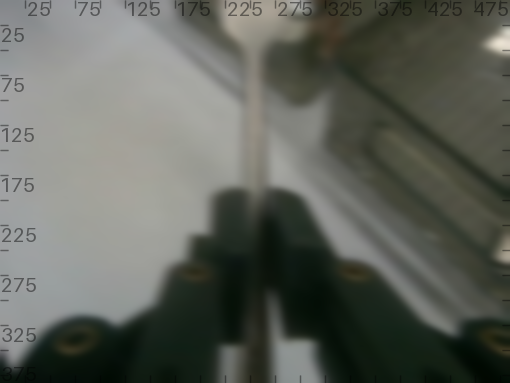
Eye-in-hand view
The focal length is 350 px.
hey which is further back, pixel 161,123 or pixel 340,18 Pixel 161,123.
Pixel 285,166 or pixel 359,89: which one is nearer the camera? Pixel 359,89.
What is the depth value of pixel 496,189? 13.5 cm.
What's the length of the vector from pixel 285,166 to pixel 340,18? 9.0 cm.
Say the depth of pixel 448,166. 14.8 cm.
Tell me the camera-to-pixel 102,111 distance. 26.2 cm.
